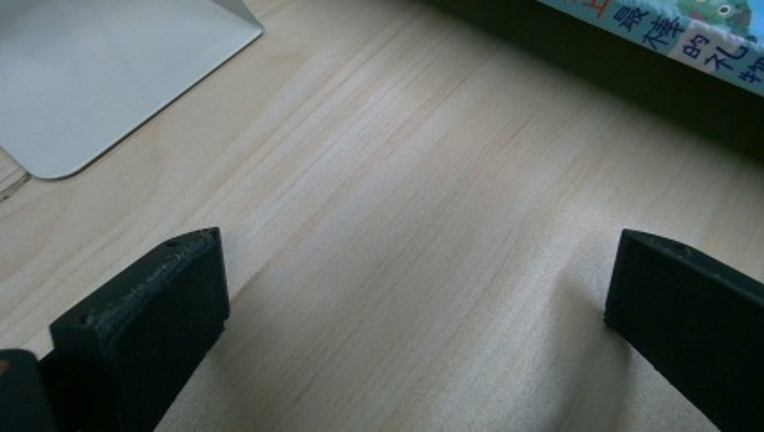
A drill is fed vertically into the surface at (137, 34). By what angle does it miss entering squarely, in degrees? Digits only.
0
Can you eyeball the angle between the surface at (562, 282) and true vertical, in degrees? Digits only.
90
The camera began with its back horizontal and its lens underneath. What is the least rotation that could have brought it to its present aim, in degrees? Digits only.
27
